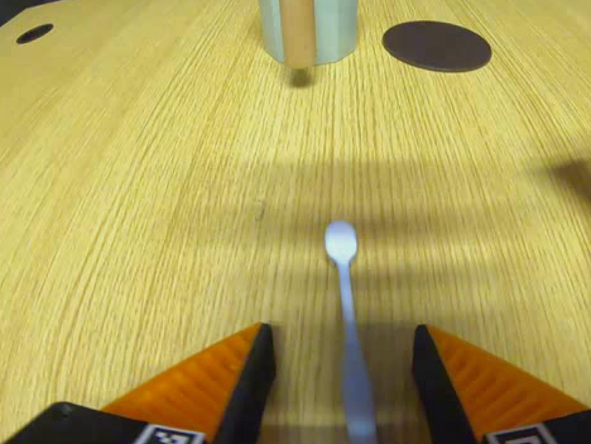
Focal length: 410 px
how much further back is the spot at (x=104, y=230) compared to the slim white plastic toothbrush seen at (x=356, y=401)
In millimeters, please. A rough figure will do. The spot at (x=104, y=230) is 60 mm farther back.
how much further back is the pale wood-grain desktop seen at (x=57, y=199) compared to the spot at (x=457, y=215)
In millimeters, please. A rough figure will do. The pale wood-grain desktop seen at (x=57, y=199) is 29 mm farther back.
how much further back is the spot at (x=200, y=111) compared to the spot at (x=413, y=282)
In millimeters, please. A rough figure will do. The spot at (x=200, y=111) is 84 mm farther back.
how much further back is the spot at (x=356, y=48) compared to the spot at (x=337, y=345)
In millimeters, please. A rough figure will do. The spot at (x=356, y=48) is 133 mm farther back.
Depth of the spot at (x=39, y=305) from the viewer in millimeters? A rough figure will do. It's about 175 mm away.
Estimate how far the slim white plastic toothbrush seen at (x=356, y=401) lies from the spot at (x=356, y=48) in the physical scene. In millimeters, please. A rough figure will do. My estimate is 280 mm.
Tell me how far it is between the spot at (x=200, y=111) and the pale wood-grain desktop seen at (x=57, y=199). In millimeters, please. A rough figure will do. The distance is about 115 mm.
